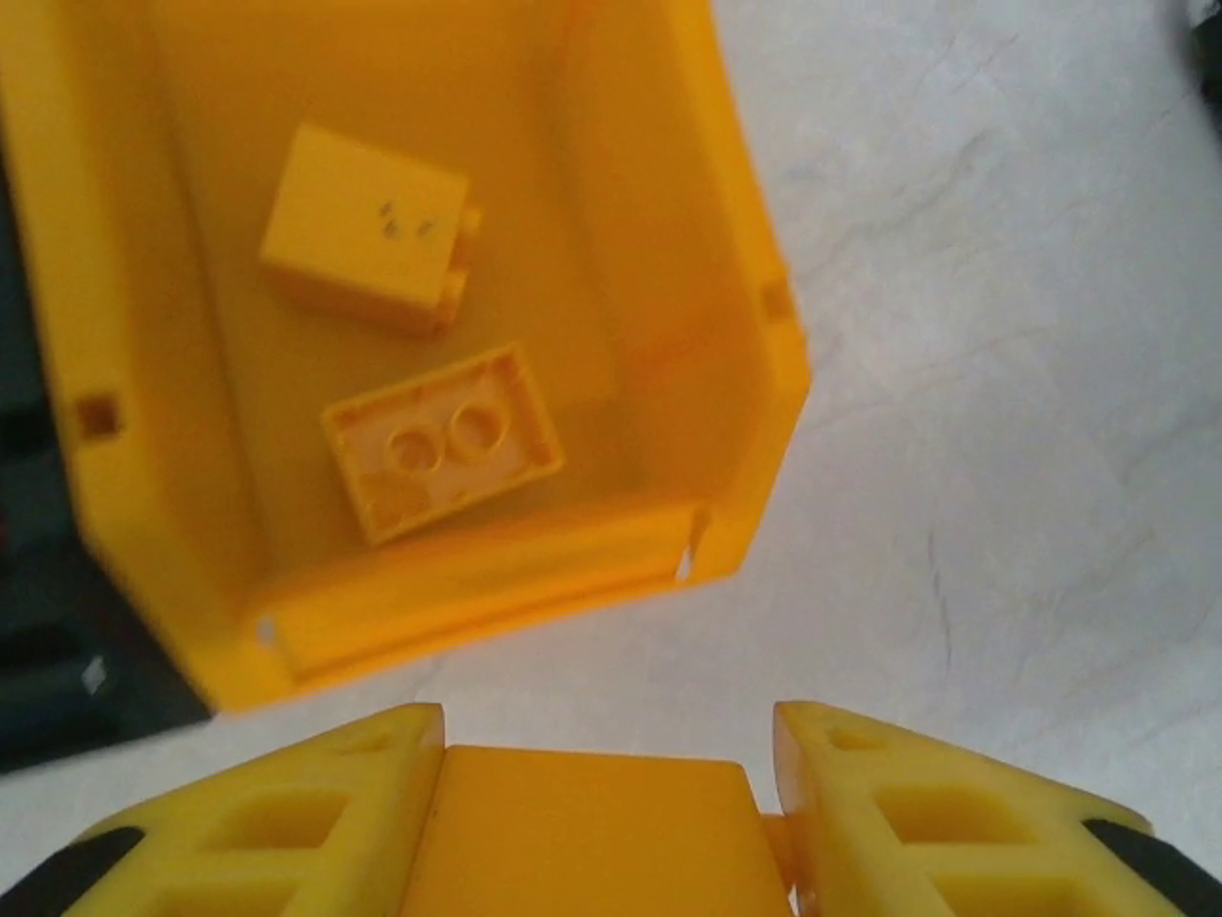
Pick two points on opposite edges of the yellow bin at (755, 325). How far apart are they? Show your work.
Actual size ≈ 12.1 cm
Edges: (46, 370), (771, 225)
Size in pixels = √((771 - 46)² + (370 - 225)²) = 739 px
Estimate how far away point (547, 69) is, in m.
0.21
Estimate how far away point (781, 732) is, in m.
0.08
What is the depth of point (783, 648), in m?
0.22
